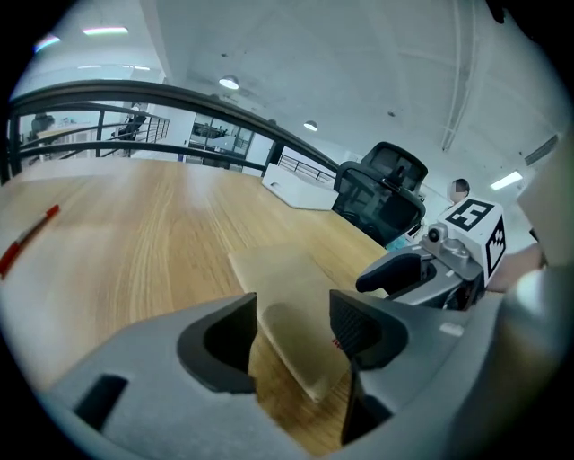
The camera is separated from pixel 353,137 by 3927 millimeters.
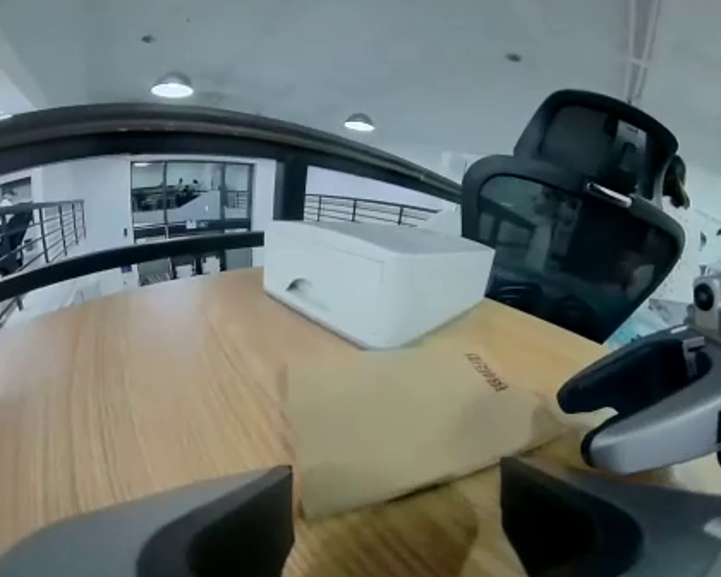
The camera is separated from pixel 261,236 by 559 millimeters.
